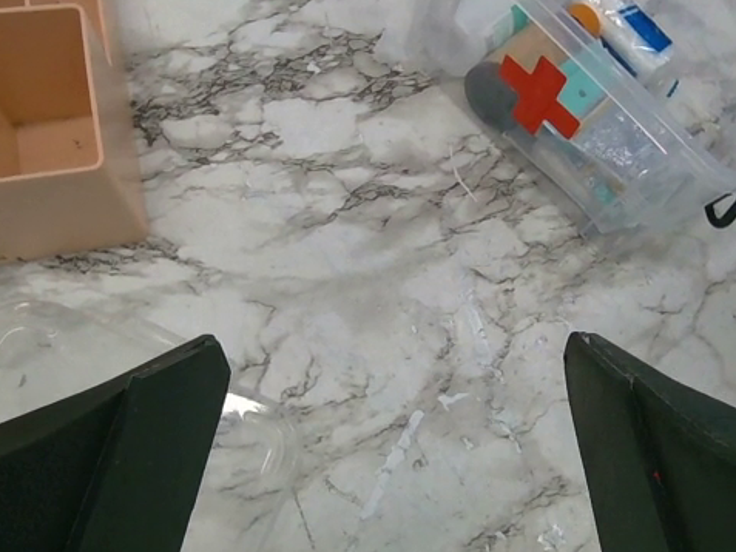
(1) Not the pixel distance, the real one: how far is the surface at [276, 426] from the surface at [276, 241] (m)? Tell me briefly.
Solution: Measured in 3D, the distance from the surface at [276, 426] to the surface at [276, 241] is 0.103 m.
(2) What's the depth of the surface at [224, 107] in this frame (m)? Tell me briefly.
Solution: From the viewpoint of this photo, the surface at [224, 107] is 0.373 m away.
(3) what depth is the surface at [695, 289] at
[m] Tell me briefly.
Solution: Along the camera's viewing axis, the surface at [695, 289] is 0.373 m out.
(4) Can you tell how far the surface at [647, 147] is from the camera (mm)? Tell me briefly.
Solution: The estimated depth of the surface at [647, 147] from the camera is 283 mm.
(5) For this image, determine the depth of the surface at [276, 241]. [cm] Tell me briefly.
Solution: The depth of the surface at [276, 241] is 35.2 cm.
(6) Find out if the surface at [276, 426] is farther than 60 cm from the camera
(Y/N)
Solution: N.
